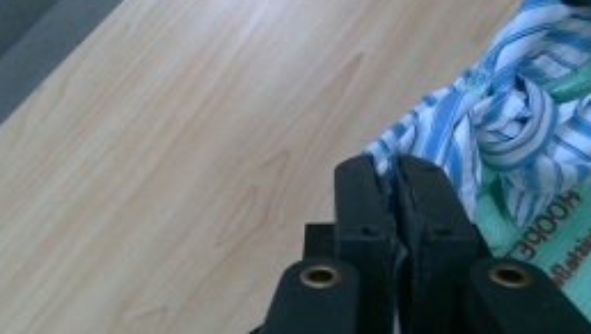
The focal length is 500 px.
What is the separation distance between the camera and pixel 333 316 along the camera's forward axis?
0.207ft

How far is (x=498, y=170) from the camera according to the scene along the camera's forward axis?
14.4cm

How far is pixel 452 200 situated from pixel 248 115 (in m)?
0.21

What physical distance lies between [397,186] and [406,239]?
1.4cm

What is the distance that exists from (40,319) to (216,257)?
98 mm

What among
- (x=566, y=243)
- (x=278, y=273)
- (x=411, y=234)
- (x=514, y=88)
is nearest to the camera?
(x=411, y=234)

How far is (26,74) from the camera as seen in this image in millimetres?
1208

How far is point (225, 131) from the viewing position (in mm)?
283

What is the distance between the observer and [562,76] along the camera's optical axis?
0.465 feet

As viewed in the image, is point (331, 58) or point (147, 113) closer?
point (331, 58)

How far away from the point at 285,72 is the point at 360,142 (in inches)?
2.70

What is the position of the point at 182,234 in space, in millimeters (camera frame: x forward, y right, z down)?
(260, -58, 35)

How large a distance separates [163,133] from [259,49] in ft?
0.25

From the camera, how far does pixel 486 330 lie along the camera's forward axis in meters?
0.06

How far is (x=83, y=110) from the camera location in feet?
1.05

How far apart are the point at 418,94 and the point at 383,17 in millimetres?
60

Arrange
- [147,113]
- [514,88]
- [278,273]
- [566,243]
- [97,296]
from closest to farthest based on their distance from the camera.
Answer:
[514,88]
[566,243]
[278,273]
[97,296]
[147,113]

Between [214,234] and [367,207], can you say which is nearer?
[367,207]

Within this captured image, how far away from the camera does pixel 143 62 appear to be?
326 mm

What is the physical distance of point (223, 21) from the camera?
324mm

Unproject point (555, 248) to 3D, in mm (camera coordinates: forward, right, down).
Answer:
(202, 110, 35)

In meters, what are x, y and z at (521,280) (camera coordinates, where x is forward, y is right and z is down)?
(0.068, 0.032, 0.016)

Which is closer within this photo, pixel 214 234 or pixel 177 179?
pixel 214 234
